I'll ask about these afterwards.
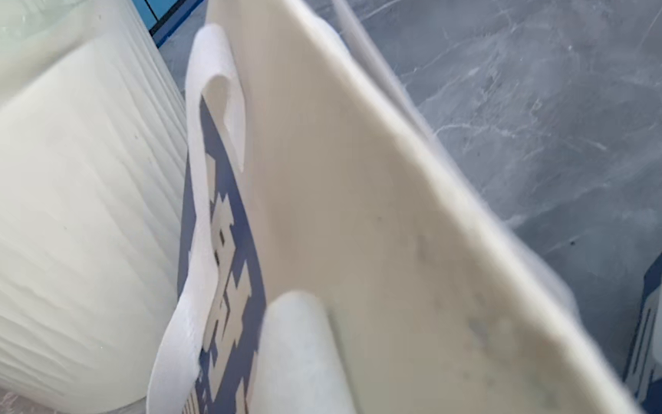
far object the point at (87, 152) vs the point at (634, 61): point at (634, 61)
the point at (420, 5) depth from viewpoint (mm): 541
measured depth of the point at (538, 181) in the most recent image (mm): 370
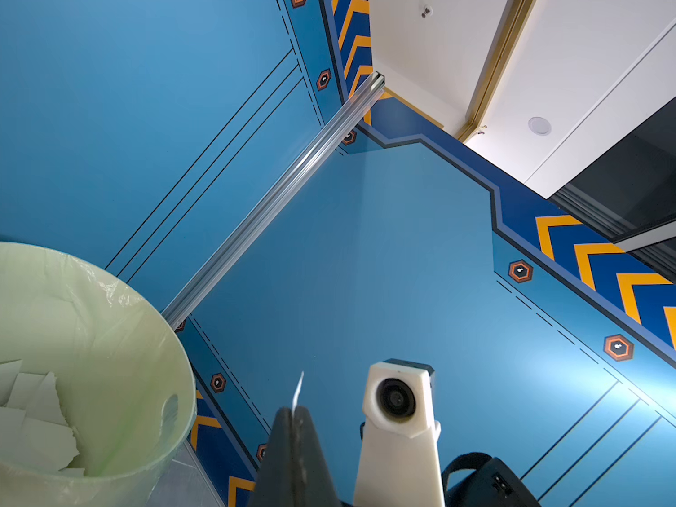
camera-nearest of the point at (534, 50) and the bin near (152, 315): bin near (152, 315)
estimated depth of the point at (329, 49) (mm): 633
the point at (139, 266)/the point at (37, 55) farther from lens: point at (139, 266)
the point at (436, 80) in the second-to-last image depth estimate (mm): 465
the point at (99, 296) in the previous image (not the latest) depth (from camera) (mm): 277
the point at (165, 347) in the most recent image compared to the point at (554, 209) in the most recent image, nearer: point at (165, 347) in the most recent image
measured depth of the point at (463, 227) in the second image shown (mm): 730
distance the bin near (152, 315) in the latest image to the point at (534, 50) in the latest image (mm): 2285
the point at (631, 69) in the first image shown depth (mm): 404
